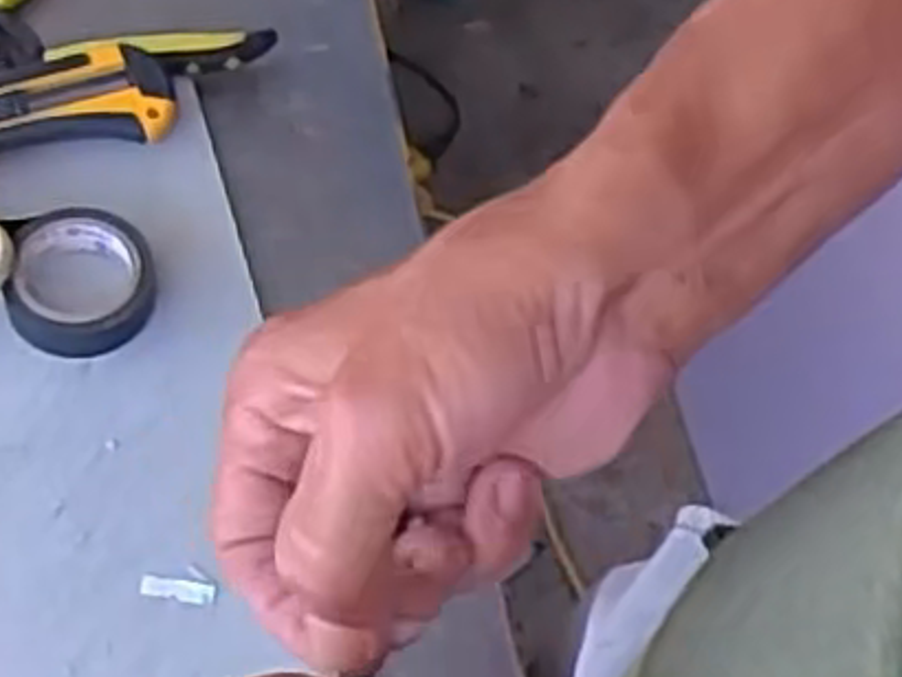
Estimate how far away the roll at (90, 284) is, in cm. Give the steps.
Endpoints: (3, 290), (157, 290)
Physical size ≈ 5.9 cm
Apparent size = 157 - 3 = 154 px
Focal length ≈ 1470 px
Distance = focal length · physical size / apparent size = 1470 · 5.9 / 154 = 56.3 cm
